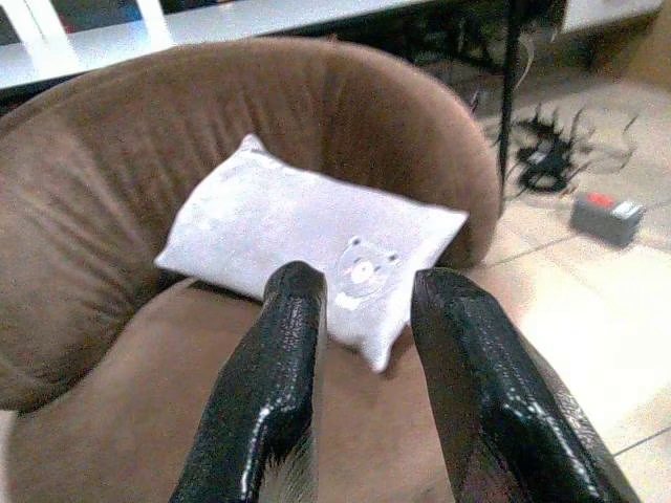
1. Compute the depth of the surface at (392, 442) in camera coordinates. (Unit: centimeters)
~44.8 centimeters.
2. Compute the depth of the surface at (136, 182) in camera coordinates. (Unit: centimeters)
~68.7 centimeters.
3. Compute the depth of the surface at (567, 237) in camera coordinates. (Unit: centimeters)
~119.6 centimeters.
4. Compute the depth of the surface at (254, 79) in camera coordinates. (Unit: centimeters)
~72.6 centimeters.
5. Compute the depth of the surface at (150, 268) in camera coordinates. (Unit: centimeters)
~71.6 centimeters.
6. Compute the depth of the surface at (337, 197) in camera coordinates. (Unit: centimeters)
~57.8 centimeters.
